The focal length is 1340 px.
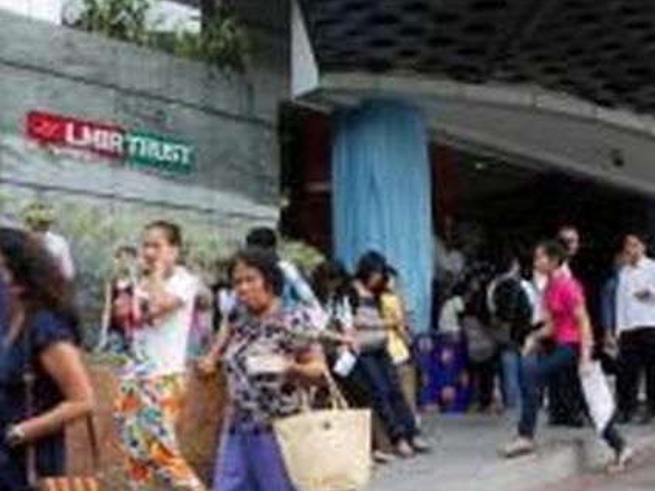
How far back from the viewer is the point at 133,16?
14043mm

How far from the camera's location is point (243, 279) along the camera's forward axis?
5.68m

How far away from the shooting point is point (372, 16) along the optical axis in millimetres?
14511

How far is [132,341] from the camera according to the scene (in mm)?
6562

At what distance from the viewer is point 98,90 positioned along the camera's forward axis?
43.3 feet

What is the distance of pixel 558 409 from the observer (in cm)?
1201

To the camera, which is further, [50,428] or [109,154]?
[109,154]

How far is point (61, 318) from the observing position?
4.34m

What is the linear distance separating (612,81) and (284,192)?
5.01 metres

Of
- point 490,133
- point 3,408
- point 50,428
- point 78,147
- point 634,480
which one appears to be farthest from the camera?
point 490,133

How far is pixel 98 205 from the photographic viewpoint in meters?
13.1

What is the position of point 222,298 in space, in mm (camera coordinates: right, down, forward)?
(-662, 331, 8414)

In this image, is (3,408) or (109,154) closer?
(3,408)

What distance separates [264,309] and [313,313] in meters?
0.25

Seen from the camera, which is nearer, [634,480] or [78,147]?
[634,480]

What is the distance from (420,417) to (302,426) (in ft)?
28.9

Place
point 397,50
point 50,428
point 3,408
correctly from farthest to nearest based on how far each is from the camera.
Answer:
1. point 397,50
2. point 50,428
3. point 3,408

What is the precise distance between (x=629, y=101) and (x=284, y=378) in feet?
47.9

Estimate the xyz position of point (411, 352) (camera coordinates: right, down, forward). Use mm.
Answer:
(760, 971, 12151)

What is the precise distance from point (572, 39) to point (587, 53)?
69 cm

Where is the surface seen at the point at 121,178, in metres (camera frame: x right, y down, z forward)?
(-2.06, -0.67, 13.40)

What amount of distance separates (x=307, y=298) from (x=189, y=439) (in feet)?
7.75

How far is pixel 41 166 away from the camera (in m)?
12.4
